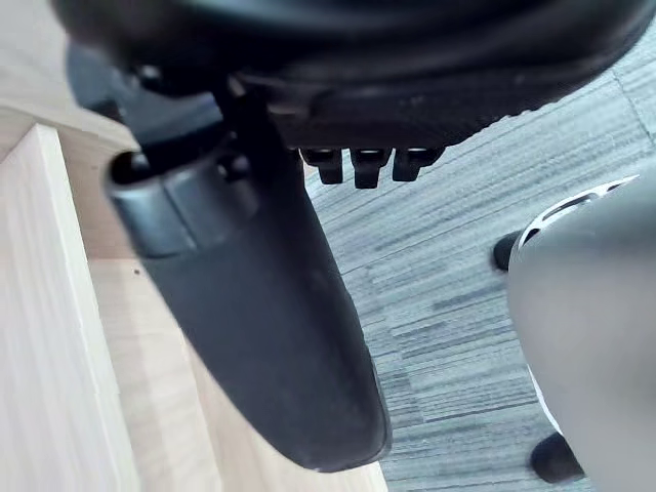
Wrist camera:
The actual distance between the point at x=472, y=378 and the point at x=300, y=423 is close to 22.9 inches.
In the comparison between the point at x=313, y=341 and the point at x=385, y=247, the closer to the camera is the point at x=313, y=341.
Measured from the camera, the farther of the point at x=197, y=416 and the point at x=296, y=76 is the point at x=197, y=416.
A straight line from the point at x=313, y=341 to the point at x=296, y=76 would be 1.8 inches long.
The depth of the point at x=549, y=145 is 20.2 inches.
